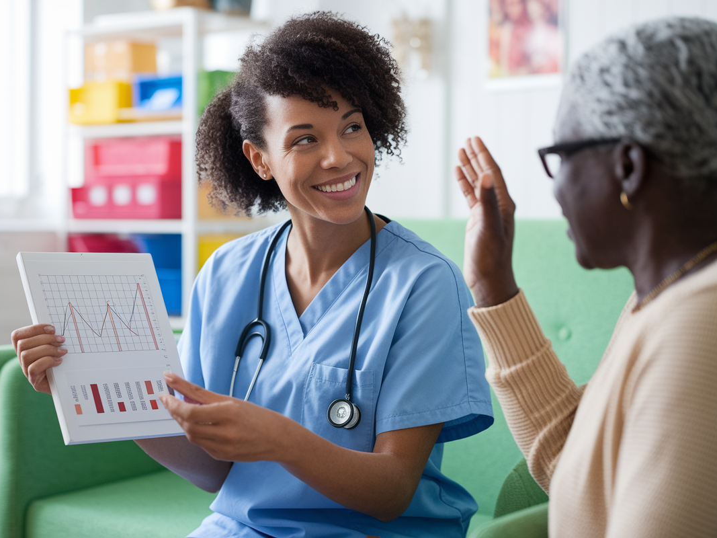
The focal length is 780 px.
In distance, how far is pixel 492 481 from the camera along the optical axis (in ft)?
5.13

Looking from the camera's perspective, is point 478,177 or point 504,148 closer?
point 478,177

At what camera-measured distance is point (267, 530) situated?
3.89ft

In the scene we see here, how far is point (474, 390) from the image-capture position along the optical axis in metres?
1.13

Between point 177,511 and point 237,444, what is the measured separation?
0.70 metres

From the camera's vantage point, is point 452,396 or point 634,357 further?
point 452,396

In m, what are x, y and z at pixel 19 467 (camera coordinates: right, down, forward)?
(-0.68, 0.40, 1.57)

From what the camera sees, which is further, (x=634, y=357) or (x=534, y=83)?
(x=534, y=83)

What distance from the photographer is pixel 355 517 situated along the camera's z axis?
1.15 m

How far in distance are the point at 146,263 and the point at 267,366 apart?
25cm

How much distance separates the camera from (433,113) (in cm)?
312

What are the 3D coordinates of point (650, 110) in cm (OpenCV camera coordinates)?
(24, -13, 63)

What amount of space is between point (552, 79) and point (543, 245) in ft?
4.74

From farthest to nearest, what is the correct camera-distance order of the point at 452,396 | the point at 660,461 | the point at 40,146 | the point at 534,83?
the point at 40,146, the point at 534,83, the point at 452,396, the point at 660,461

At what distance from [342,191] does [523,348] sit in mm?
505

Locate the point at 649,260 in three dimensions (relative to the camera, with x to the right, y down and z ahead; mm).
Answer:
(264, -8, 698)

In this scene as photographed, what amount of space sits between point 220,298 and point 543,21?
1.96 meters

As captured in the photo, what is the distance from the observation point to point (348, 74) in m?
1.27

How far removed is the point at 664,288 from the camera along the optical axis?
70 centimetres

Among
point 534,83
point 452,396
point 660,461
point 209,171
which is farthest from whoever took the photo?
point 534,83

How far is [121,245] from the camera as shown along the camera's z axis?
3.17m

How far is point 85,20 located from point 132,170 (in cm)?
82

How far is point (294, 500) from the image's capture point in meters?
1.15
